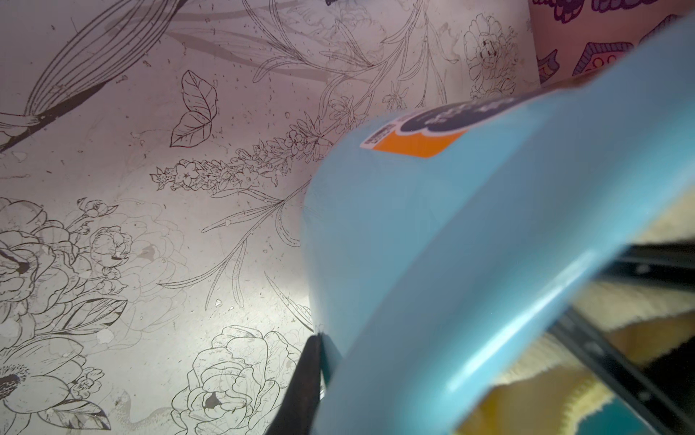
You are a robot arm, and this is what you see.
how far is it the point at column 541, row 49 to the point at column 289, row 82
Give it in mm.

484 mm.

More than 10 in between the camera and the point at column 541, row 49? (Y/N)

Y.

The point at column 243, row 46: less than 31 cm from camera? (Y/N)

Y.

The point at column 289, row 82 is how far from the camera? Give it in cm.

25.7 cm.

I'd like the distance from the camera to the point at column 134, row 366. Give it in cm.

21.5 cm.

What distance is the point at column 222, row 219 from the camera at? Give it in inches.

9.4 in.

